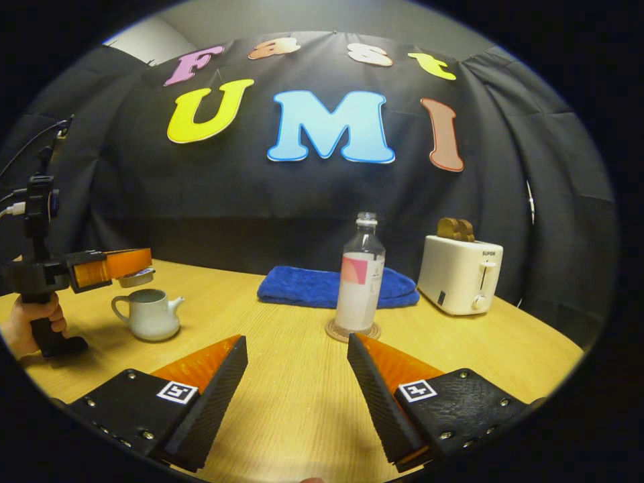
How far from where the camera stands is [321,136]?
542mm

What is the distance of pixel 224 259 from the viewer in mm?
587

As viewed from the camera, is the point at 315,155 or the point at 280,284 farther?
the point at 315,155

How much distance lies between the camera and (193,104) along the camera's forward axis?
0.499m

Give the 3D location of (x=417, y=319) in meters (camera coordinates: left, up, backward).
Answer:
(-0.186, -0.164, -0.351)

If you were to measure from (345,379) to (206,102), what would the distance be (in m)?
0.889

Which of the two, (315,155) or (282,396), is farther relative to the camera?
(315,155)

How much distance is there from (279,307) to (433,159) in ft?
2.100

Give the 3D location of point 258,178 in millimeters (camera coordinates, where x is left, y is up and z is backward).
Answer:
(173, 203, -549)

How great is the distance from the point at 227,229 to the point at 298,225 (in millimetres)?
210

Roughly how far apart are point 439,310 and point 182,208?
0.767 m

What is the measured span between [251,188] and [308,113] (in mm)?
321

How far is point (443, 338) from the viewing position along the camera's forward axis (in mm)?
273

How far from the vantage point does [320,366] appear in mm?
214

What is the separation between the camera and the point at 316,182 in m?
0.555

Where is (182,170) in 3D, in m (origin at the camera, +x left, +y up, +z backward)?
(0.438, 0.265, -0.537)

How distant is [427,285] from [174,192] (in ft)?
2.616

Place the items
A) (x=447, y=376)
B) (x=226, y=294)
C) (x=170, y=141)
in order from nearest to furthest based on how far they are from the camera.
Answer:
(x=447, y=376) < (x=226, y=294) < (x=170, y=141)

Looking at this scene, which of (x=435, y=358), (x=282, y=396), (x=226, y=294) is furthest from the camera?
(x=226, y=294)

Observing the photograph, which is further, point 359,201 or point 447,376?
point 359,201

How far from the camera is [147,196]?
1.779 feet

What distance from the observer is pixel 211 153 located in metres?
0.534

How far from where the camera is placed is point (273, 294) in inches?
15.74
